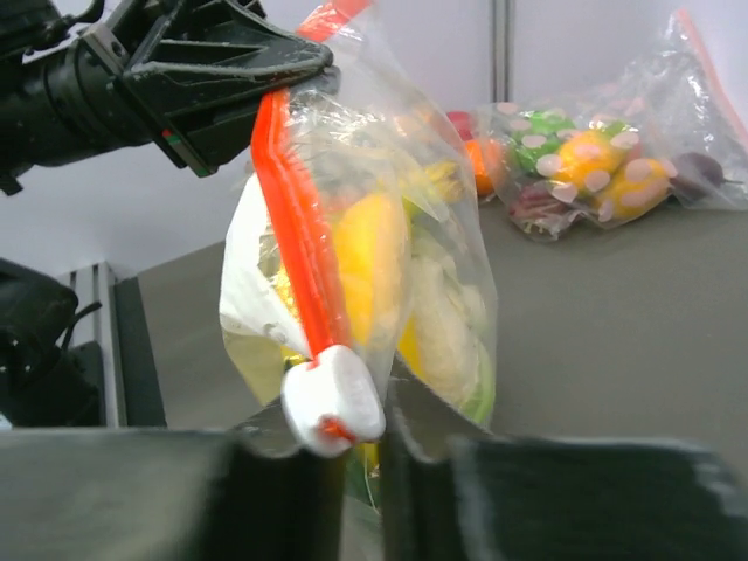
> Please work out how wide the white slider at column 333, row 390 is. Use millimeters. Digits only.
17
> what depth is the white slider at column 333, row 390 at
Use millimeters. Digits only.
82
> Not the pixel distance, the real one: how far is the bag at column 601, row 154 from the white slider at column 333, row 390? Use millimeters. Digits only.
484
